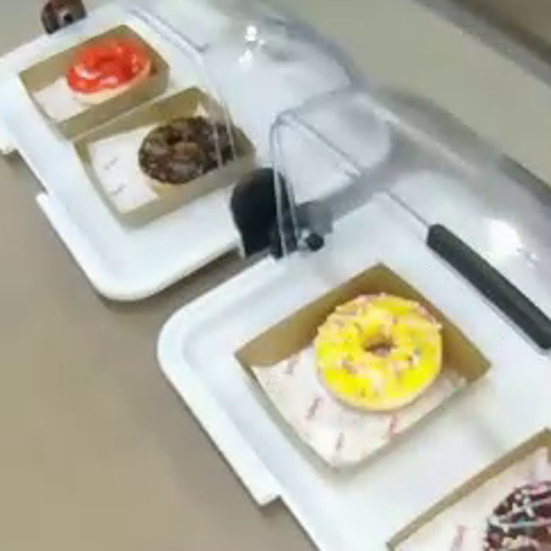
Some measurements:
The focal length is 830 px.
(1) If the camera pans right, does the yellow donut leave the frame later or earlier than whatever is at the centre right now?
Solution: Later.
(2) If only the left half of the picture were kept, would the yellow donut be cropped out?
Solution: Yes.
